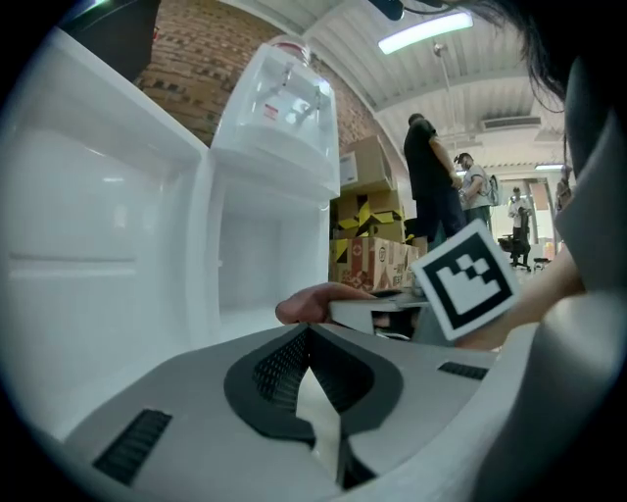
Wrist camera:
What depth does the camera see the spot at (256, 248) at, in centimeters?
Maybe 42.5 centimeters.

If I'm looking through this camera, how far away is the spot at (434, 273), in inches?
I'd say 3.4 inches.

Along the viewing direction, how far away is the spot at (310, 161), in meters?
Roughly 0.272 meters.

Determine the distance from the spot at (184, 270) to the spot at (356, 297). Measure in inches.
About 8.7 inches.

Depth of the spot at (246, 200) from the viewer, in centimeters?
The spot at (246, 200) sits about 30.3 centimeters away.

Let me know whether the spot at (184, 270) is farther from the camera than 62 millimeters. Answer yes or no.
yes

